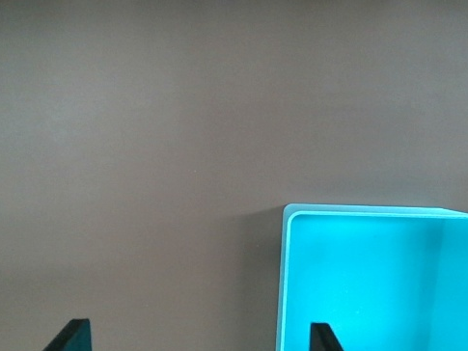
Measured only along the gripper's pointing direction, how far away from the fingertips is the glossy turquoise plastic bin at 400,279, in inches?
around 13.6 in

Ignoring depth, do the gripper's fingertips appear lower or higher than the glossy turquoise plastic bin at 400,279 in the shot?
lower

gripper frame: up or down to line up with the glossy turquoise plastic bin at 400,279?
down

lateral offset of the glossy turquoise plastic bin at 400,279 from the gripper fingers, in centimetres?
25.6 cm to the right

